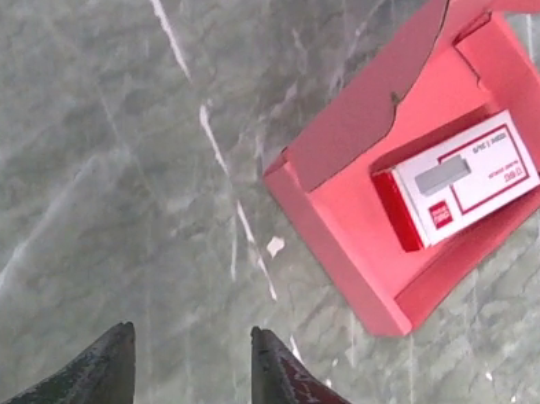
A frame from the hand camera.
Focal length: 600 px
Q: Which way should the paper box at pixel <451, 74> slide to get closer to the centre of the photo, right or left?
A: left
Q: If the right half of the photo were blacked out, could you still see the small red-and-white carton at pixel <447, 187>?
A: no
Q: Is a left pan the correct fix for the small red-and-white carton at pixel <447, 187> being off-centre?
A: no
